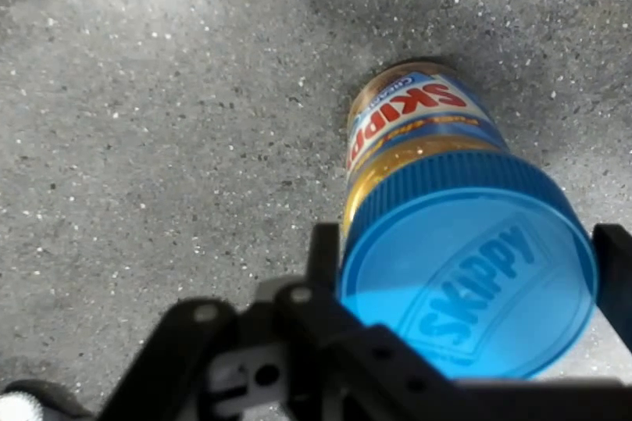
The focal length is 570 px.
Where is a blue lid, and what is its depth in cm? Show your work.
Location: (469, 262)
Opposite edges: (370, 193), (581, 330)
Size in pixels = √((581 - 370)² + (330 - 193)²) = 252 px
Physical size ≈ 7.3 cm
Distance from the camera = focal length · physical size / size in pixels = 570 · 7.3 / 252 = 16.5 cm
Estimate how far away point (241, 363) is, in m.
0.112
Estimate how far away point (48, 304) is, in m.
0.366
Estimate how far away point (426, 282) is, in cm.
16.5
